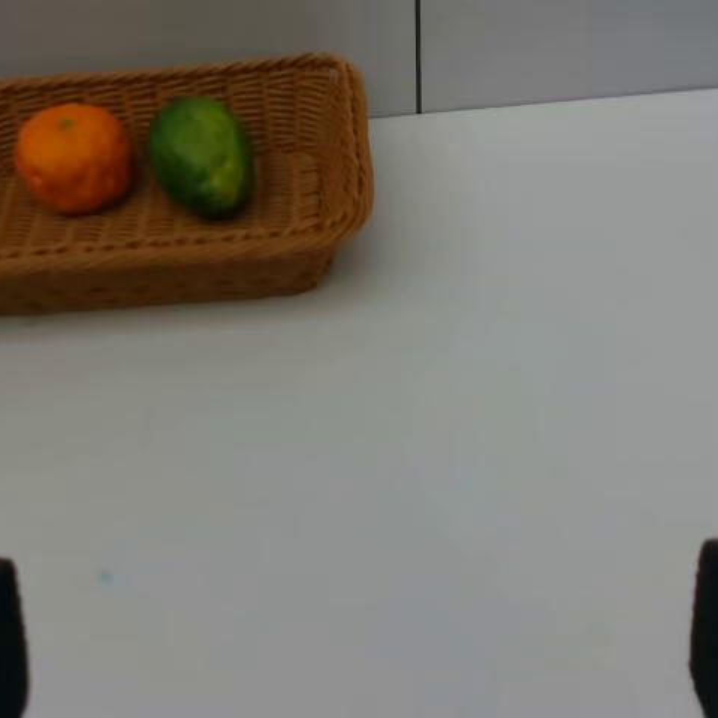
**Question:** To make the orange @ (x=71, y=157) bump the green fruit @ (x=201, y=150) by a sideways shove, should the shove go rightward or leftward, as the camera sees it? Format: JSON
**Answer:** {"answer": "rightward"}

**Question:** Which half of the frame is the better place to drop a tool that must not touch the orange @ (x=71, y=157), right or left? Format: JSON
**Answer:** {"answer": "right"}

